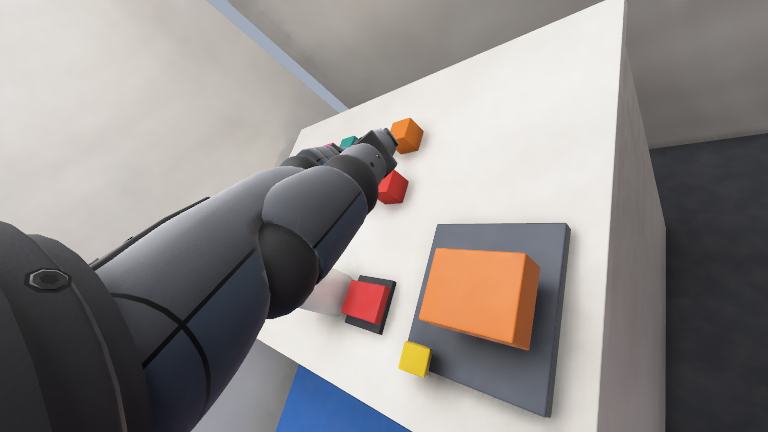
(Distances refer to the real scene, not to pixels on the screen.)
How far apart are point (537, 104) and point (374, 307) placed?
37.7 cm

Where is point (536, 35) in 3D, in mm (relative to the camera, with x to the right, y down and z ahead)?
(249, -295, 515)

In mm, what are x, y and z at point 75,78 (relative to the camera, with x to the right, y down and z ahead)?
(-700, -312, 715)

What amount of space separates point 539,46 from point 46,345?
61.5cm

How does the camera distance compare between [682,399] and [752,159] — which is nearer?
[682,399]

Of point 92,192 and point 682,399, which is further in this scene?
point 682,399

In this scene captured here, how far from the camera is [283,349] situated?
0.60 meters

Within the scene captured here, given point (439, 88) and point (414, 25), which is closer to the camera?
point (439, 88)

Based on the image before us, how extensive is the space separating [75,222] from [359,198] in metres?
0.92

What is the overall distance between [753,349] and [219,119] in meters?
1.49

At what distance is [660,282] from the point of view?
30.91 inches

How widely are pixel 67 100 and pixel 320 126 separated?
1.882 feet

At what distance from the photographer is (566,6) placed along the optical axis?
2.416ft

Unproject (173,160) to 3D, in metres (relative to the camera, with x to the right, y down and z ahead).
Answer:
(-0.564, -0.149, 0.844)

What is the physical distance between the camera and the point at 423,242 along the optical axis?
484 mm

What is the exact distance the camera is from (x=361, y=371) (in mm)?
456

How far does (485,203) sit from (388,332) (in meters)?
0.23

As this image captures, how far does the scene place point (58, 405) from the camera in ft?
0.10

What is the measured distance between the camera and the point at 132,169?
2.567ft

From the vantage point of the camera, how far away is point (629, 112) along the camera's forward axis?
0.50 meters

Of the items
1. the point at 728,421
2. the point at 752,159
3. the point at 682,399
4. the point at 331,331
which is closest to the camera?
the point at 331,331

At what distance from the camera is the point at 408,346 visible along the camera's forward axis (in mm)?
350

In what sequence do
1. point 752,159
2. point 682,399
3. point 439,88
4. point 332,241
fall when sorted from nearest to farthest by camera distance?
1. point 332,241
2. point 439,88
3. point 682,399
4. point 752,159
